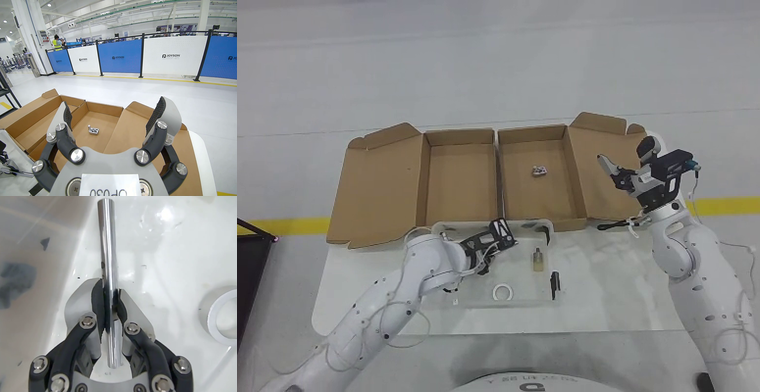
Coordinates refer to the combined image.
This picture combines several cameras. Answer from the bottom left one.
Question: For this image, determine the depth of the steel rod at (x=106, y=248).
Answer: It's 11.3 cm away.

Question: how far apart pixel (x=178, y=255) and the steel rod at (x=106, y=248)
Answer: Somewhere around 5.7 cm.

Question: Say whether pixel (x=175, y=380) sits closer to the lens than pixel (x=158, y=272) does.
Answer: yep

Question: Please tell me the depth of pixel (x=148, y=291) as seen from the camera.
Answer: Its depth is about 11.8 cm.

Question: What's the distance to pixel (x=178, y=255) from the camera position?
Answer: About 11.0 cm.

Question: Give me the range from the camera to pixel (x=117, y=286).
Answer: Its depth is about 12.4 cm.

